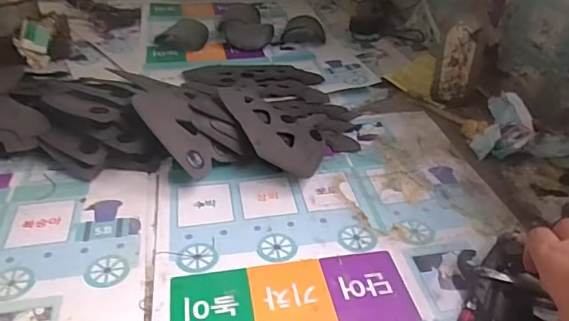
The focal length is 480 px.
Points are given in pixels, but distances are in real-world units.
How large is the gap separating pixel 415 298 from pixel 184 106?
0.355 m

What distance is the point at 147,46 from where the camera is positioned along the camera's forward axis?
0.934 meters

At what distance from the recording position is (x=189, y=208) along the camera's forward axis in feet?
1.770

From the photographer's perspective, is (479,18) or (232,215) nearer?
(232,215)

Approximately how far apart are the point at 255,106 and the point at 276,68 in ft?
0.686

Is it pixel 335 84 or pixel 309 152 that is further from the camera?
pixel 335 84

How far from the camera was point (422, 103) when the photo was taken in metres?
0.757

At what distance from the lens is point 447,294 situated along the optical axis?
1.455ft

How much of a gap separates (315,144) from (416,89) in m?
0.272

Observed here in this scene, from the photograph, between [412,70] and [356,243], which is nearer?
[356,243]

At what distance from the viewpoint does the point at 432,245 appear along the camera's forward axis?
0.494 m

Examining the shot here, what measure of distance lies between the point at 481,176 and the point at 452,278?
19.2cm

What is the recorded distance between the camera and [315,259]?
1.562ft

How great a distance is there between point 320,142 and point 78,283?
12.89 inches

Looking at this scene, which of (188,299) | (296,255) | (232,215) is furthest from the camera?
(232,215)

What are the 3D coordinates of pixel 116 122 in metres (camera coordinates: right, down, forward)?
(-0.198, -0.045, 0.567)

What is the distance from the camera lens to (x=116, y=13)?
1.075 metres

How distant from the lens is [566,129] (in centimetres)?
66.4

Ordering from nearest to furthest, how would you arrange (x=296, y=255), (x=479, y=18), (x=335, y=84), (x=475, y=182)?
(x=296, y=255) → (x=475, y=182) → (x=479, y=18) → (x=335, y=84)

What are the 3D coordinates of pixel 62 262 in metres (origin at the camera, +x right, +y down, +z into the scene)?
(-0.215, 0.099, 0.465)

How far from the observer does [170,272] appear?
0.459 m

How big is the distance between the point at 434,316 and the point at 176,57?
676 millimetres

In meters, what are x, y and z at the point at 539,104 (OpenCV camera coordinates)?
(0.380, -0.083, 0.714)
